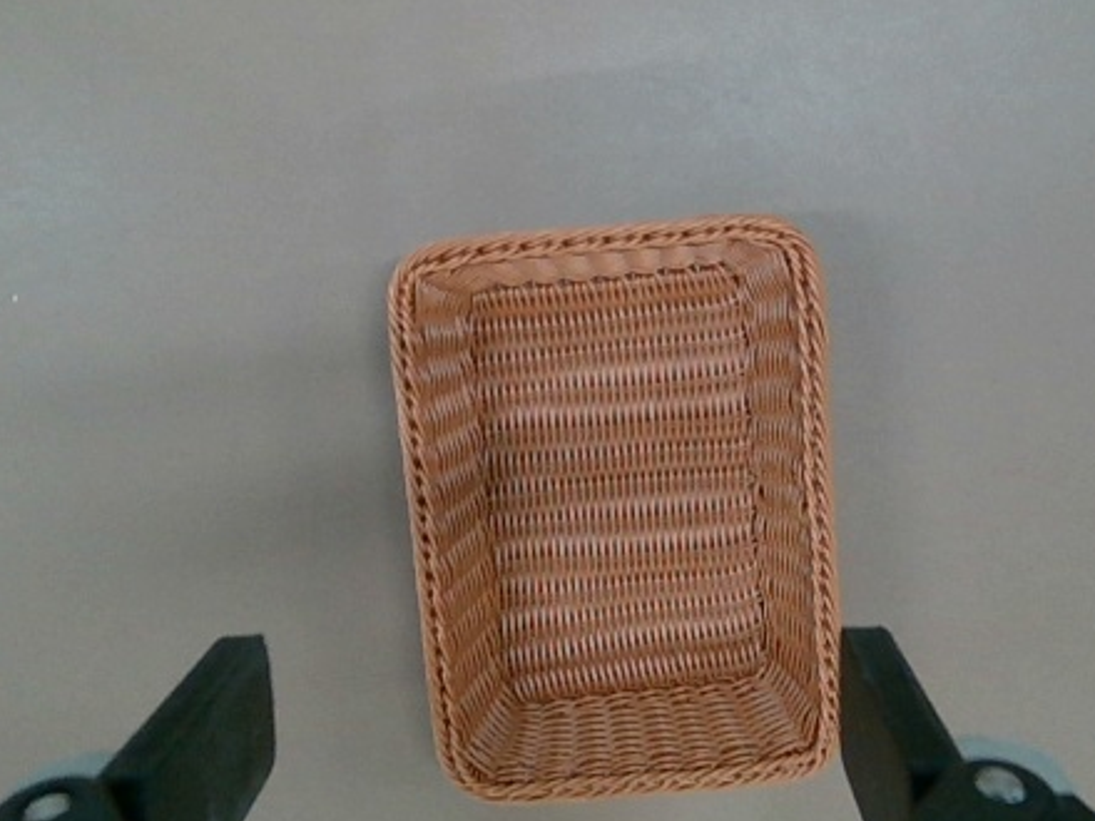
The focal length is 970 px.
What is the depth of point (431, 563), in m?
0.56
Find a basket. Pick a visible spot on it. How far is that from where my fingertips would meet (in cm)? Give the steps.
Where the fingertips would meet: pixel (557, 648), depth ≈ 16.4 cm
Basket: pixel (610, 386), depth ≈ 60.3 cm
Forward = object depth − fingertip depth = 60.3 − 16.4 = 43.9 cm
Right of the fingertips ≈ 0.4 cm
Down from the fingertips ≈ -0.4 cm
Total distance = √(forward² + right² + down²) = √(43.9² + 0.4² + (-0.4)²) = 43.9 cm
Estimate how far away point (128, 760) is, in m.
0.12
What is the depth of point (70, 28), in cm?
58.2
